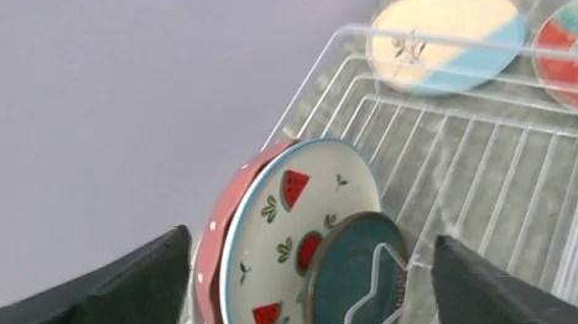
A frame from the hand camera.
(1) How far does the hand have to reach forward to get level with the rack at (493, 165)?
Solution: around 28.1 cm
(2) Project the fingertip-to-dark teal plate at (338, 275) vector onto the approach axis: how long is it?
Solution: around 12.1 cm
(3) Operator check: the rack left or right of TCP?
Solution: right
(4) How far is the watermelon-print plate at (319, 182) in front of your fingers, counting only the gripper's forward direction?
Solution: around 18.8 cm
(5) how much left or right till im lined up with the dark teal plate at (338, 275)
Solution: right by 1.1 cm
